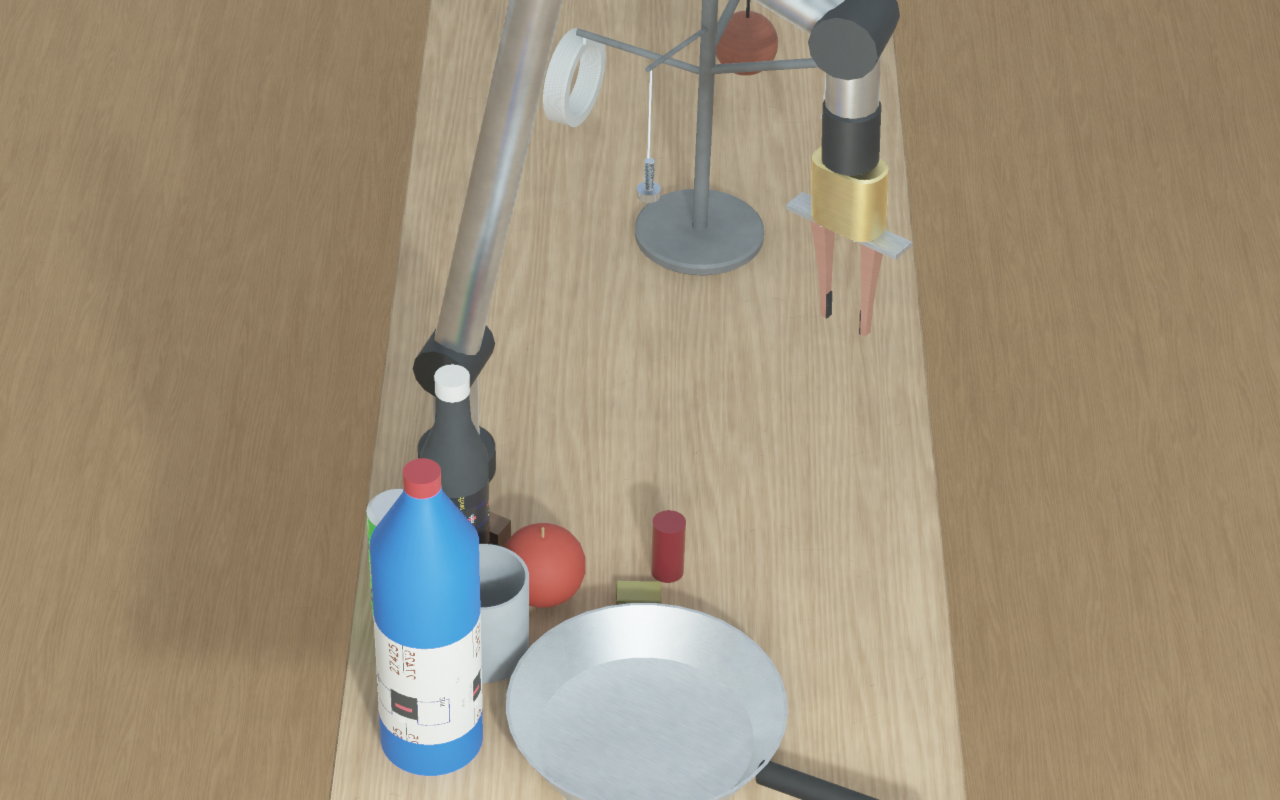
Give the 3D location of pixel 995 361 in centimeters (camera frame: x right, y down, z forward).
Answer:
(47.6, -5.2, 377.6)

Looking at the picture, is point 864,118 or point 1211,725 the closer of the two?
point 864,118

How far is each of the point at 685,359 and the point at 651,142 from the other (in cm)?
36.6

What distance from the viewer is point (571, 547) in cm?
251.3

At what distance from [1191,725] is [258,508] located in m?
1.17

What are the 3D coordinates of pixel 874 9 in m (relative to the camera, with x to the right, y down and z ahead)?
(0.181, -0.301, 2.174)

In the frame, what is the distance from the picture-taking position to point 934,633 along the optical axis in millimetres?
2532

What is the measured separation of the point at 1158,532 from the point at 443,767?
141.5 centimetres

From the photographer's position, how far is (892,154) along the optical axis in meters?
3.08

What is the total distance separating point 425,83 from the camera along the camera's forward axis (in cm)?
315.6

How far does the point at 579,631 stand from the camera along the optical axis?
2.48 metres

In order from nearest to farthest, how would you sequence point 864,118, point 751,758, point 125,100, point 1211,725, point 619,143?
1. point 864,118
2. point 751,758
3. point 619,143
4. point 1211,725
5. point 125,100

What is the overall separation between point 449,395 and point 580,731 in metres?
0.31

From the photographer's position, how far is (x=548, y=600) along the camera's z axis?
2511 millimetres

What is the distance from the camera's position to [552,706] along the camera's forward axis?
2.45m

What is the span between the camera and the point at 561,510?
2641 millimetres

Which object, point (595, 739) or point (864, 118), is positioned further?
point (595, 739)
